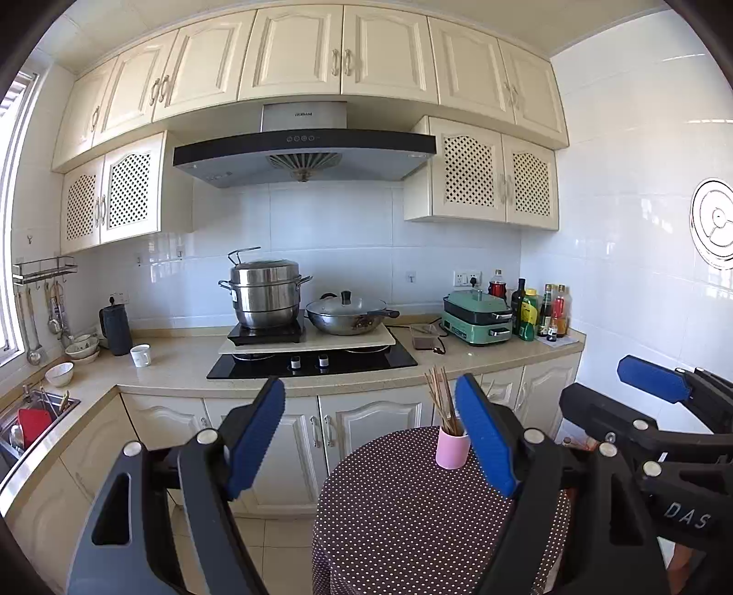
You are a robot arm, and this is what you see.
distant one of the spot at pixel x=462, y=326, the spot at pixel x=425, y=400 = the spot at pixel x=462, y=326
the spot at pixel x=462, y=525 distance from lens = 41.2 cm
more distant of the spot at pixel x=501, y=506 / the spot at pixel x=217, y=520 = the spot at pixel x=501, y=506
